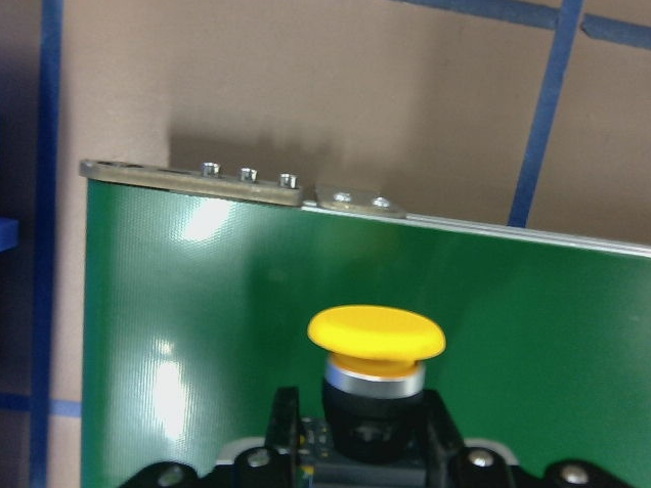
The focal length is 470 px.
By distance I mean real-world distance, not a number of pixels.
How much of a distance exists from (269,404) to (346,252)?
6.9cm

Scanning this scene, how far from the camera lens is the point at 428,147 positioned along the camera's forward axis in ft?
0.777

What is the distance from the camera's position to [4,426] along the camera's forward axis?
10.40 inches

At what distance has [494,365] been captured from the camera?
18.7 cm

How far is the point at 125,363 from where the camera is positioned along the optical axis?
7.18 inches

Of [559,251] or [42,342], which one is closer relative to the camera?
[559,251]

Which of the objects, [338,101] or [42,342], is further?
[42,342]

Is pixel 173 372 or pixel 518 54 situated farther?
pixel 518 54

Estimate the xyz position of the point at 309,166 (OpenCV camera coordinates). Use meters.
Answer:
(-0.008, -0.039, 0.237)

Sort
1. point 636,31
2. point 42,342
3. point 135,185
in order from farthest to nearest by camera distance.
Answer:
point 42,342, point 636,31, point 135,185

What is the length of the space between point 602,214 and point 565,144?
1.68 inches

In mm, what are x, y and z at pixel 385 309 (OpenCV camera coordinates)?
(20, 22, 157)

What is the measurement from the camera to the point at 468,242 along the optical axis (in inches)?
6.89

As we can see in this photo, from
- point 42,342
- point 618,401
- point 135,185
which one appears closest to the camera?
point 135,185

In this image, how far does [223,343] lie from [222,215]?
5.0 cm

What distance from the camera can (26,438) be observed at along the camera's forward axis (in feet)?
0.873

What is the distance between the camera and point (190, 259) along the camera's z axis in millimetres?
174

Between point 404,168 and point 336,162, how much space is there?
3.5cm

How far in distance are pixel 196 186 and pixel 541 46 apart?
0.179 m

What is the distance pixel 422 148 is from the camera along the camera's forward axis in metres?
0.237

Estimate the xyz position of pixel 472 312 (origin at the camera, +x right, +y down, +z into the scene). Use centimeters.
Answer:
(5.6, 2.6, 18.2)

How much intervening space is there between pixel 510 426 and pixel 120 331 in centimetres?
15.9

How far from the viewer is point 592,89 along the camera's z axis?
0.233m
